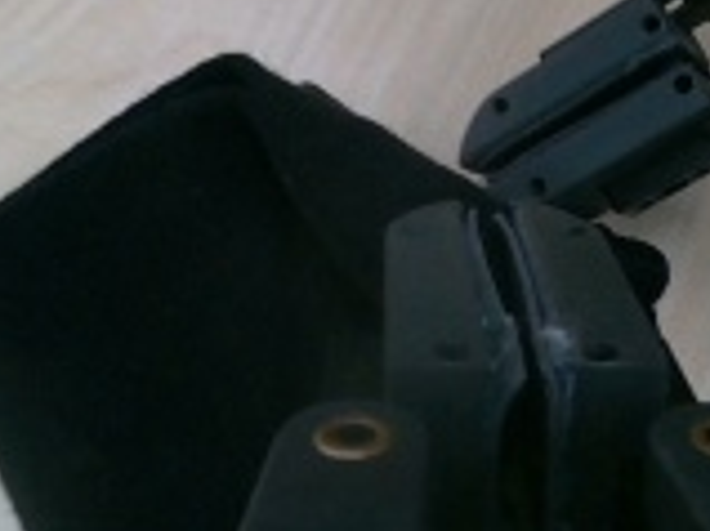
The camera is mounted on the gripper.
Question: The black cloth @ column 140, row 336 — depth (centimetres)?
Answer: Its depth is about 14.9 centimetres.

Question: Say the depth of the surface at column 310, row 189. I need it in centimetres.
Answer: Depth: 15.3 centimetres.

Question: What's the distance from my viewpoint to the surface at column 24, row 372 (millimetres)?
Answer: Estimated at 145 millimetres.

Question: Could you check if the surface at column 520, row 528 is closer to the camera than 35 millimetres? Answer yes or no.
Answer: No

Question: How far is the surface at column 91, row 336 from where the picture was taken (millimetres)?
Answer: Somewhere near 148 millimetres.

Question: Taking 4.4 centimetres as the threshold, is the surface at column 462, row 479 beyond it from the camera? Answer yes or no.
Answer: Yes

